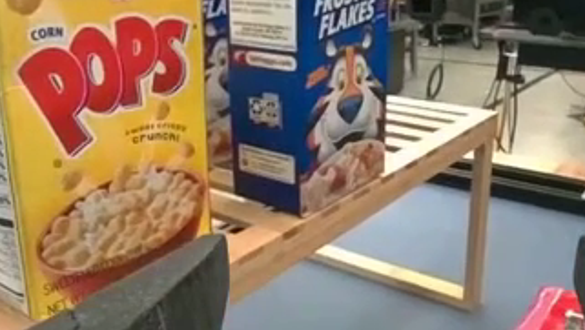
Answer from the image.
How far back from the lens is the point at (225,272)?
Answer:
Around 10.5 cm.
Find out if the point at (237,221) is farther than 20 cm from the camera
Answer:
Yes.
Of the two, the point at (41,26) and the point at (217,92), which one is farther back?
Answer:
The point at (217,92).
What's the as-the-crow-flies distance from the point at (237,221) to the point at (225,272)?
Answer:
Around 15.9 cm.
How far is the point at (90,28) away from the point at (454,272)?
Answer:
Around 44.3 cm.
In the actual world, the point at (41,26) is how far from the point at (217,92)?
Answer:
Around 15.1 cm.
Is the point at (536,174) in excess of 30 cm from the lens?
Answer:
Yes.
